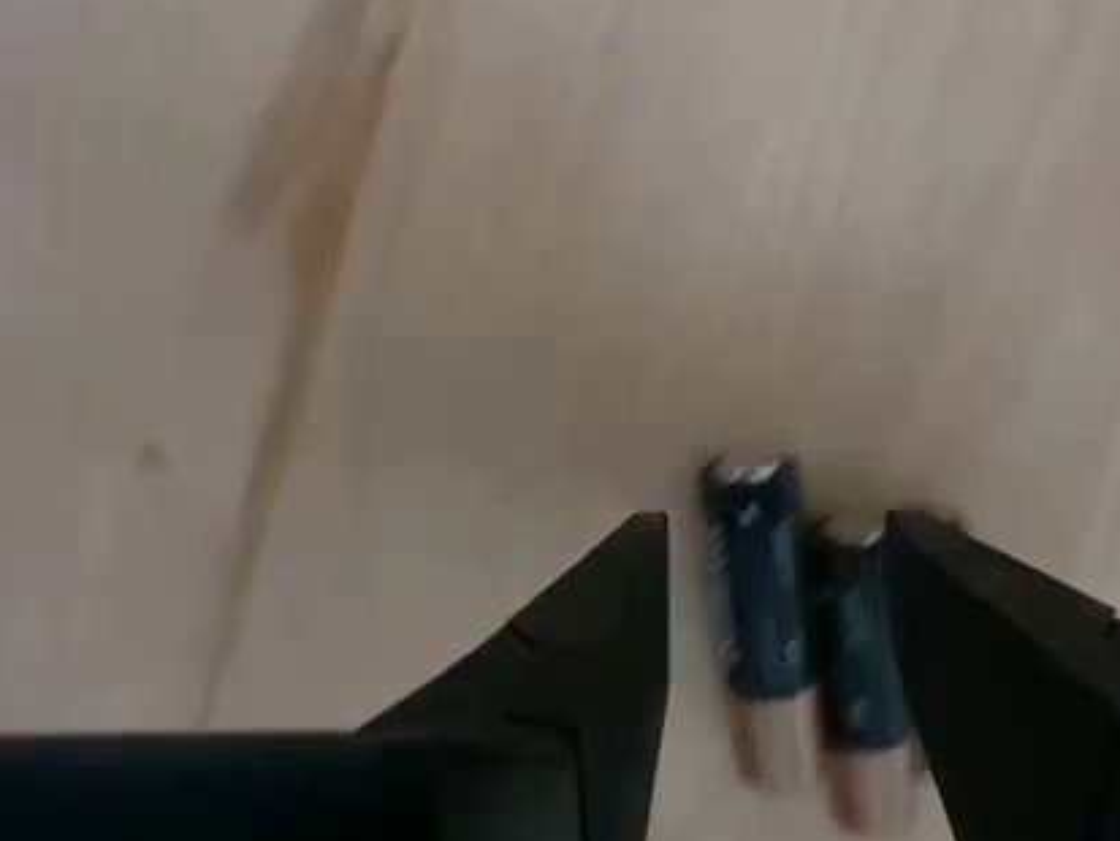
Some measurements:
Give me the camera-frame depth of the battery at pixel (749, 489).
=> It's 5in away.
